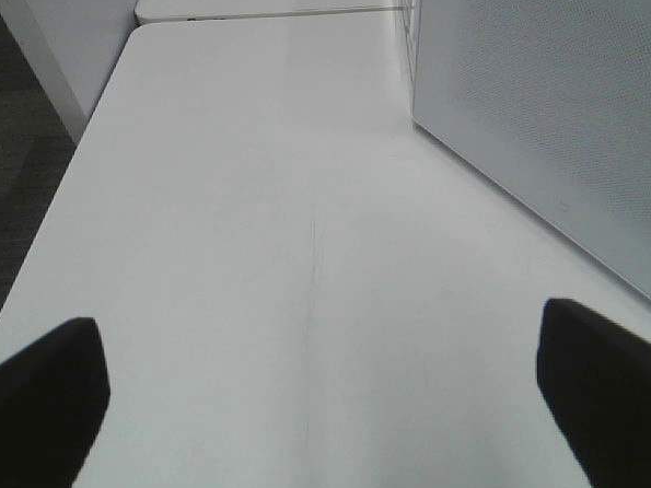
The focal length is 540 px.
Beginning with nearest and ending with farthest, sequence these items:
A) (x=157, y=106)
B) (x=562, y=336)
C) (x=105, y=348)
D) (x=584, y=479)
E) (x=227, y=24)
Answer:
1. (x=562, y=336)
2. (x=584, y=479)
3. (x=105, y=348)
4. (x=157, y=106)
5. (x=227, y=24)

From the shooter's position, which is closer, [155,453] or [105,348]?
[155,453]

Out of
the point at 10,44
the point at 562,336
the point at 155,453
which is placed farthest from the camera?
the point at 10,44

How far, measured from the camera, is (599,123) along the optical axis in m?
0.354

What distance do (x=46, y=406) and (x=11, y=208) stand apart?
1.725m

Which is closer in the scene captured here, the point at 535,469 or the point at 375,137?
the point at 535,469

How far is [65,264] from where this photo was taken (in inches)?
18.63

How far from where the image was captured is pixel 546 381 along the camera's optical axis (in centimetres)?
12.1

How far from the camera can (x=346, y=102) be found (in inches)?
22.93

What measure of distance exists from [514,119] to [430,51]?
0.100m

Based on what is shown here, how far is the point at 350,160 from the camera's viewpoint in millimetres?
526

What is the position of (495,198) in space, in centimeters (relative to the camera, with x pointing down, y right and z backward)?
(-4.1, 15.1, -48.1)

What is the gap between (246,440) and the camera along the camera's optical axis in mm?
368

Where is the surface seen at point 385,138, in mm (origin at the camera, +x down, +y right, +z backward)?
(-107, 61, -542)

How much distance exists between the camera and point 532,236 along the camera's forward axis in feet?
1.484

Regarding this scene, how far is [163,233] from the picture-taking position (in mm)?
486

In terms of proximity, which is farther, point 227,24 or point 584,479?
point 227,24

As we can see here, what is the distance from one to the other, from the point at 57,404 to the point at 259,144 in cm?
46.8

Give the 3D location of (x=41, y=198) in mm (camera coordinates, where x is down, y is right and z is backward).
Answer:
(-135, -838, -1600)

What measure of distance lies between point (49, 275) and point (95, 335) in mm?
395

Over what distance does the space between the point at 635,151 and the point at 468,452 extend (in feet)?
0.715

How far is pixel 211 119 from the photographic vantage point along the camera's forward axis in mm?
582

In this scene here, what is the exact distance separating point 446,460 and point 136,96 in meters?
0.503
